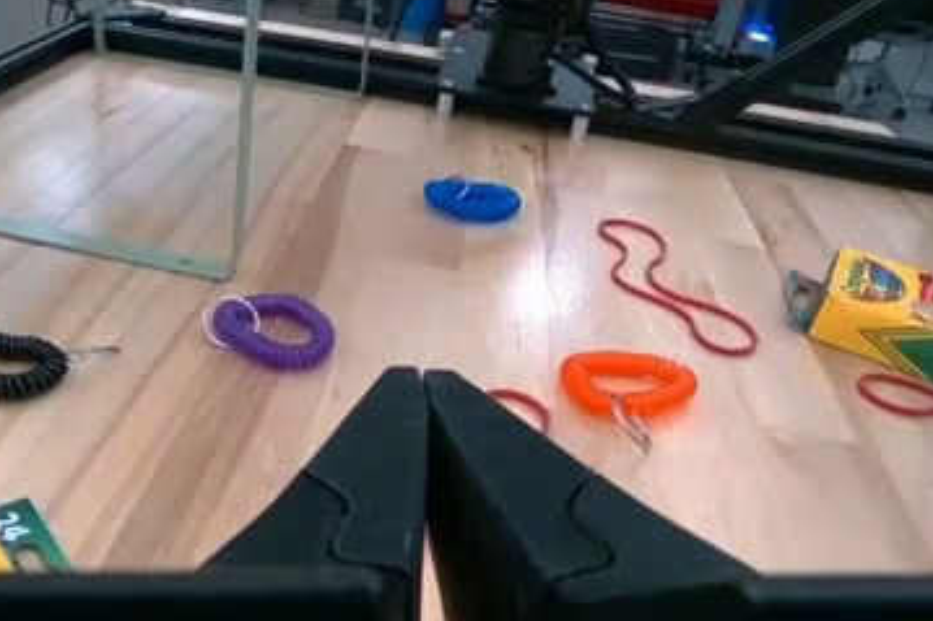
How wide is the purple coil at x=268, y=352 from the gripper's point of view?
Looks like 53 mm.
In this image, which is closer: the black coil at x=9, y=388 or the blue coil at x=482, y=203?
Looks like the black coil.
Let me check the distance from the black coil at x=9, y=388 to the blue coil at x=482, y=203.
It's about 299 mm.
